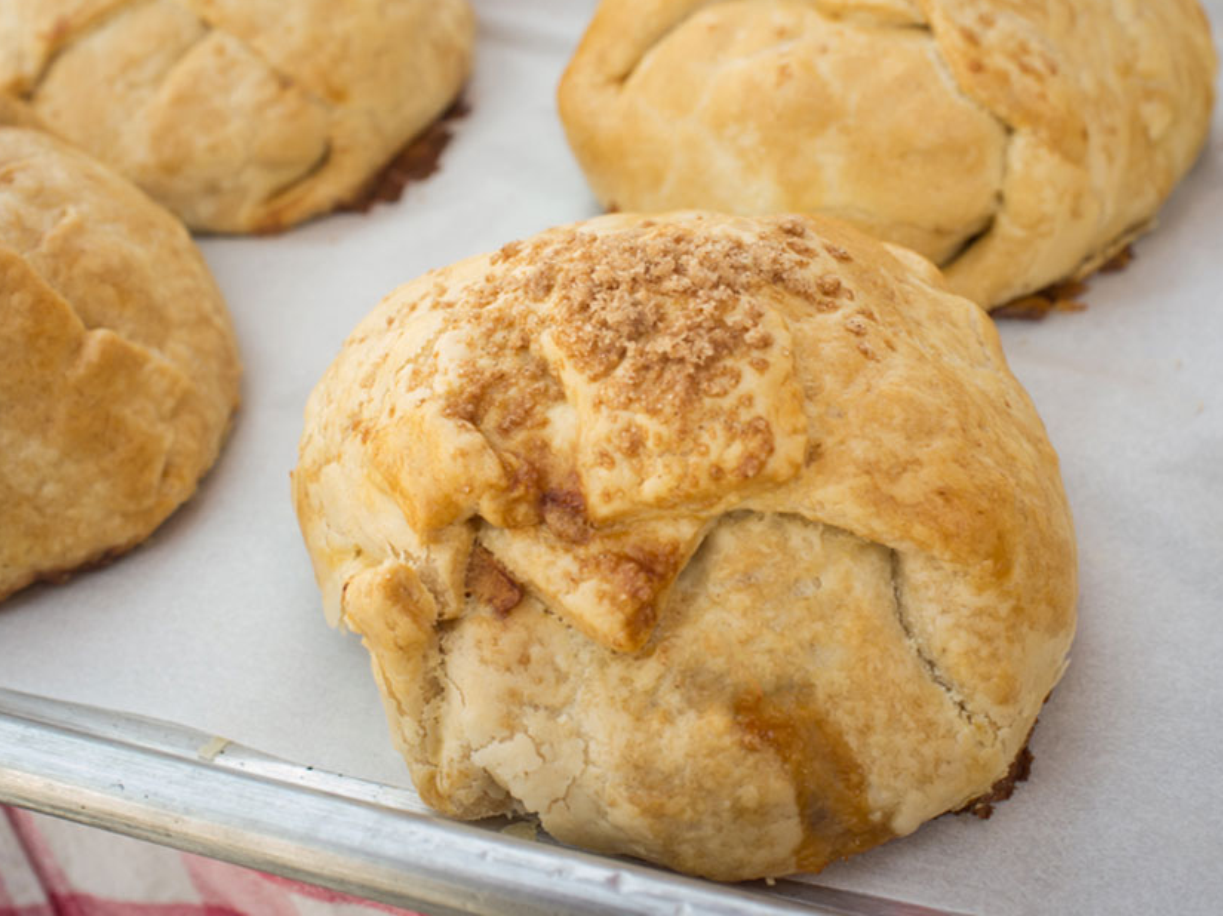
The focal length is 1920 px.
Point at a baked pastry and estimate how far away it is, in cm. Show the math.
Pixel: (693, 538)
Edges: (303, 446), (1072, 629)
Size in the image = √((1072 - 303)² + (629 - 446)²) = 790 px
Actual size ≈ 11.0 cm
Distance = focal length · actual size / size in the image = 1920 · 11.0 / 790 = 26.7 cm
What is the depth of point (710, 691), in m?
0.262
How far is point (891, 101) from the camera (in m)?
0.341
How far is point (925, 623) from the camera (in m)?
0.269
